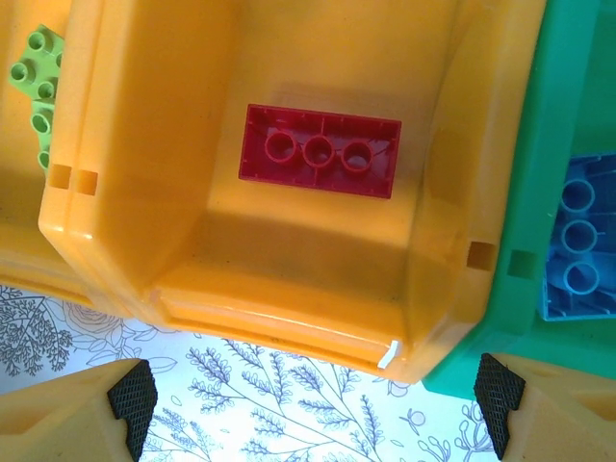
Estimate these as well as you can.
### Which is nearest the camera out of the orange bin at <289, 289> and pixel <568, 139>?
Pixel <568, 139>, it seems.

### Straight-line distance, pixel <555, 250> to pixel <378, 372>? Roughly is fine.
roughly 0.08 m

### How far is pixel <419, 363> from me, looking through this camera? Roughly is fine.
It's roughly 0.13 m from the lens.

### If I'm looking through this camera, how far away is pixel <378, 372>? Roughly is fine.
Approximately 0.15 m.

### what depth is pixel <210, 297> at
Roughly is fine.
Roughly 0.14 m.

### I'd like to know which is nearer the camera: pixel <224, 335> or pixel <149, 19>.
Pixel <149, 19>, it seems.

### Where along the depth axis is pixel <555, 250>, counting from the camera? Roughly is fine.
That's 0.15 m.

